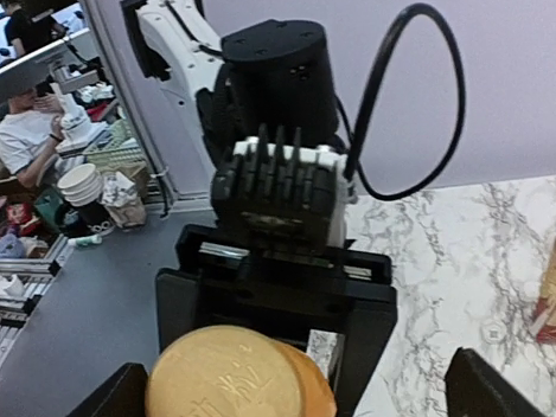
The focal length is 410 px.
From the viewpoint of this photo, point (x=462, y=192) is 66.9 cm away.
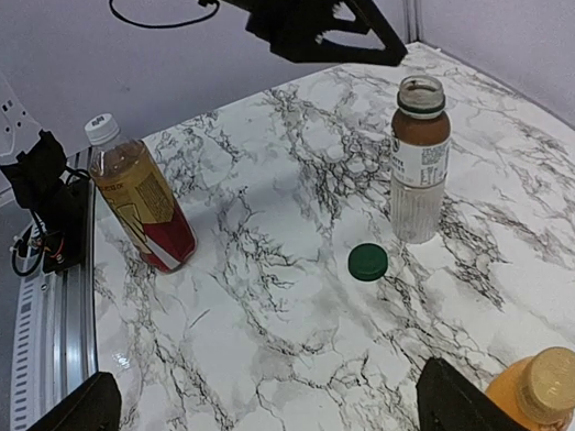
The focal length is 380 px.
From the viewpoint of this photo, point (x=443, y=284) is 34.3 cm away.
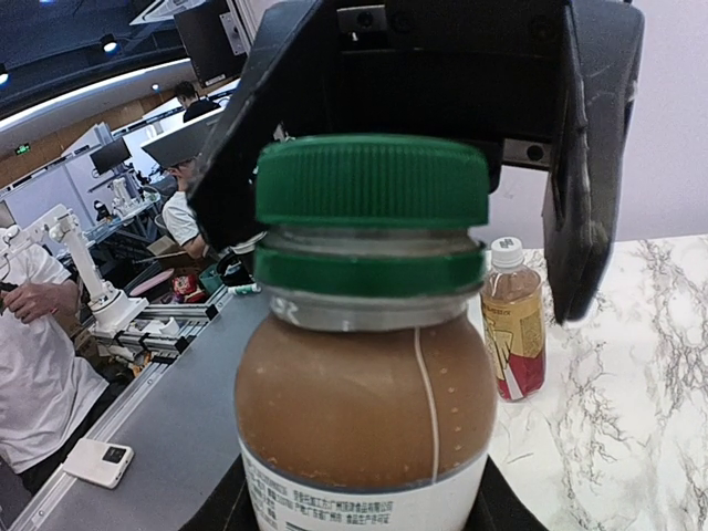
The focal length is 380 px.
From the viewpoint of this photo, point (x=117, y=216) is 281.9 cm away.
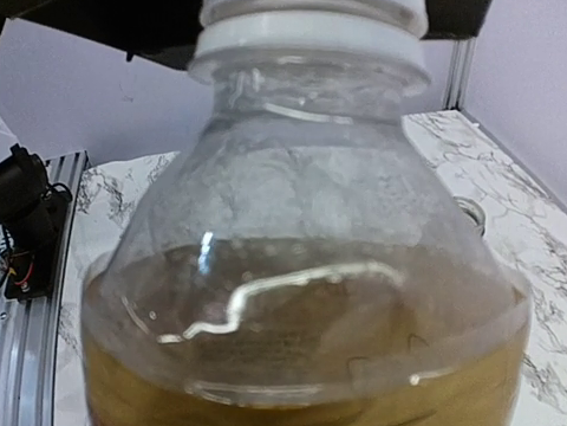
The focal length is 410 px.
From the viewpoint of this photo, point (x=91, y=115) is 63.1 cm away.
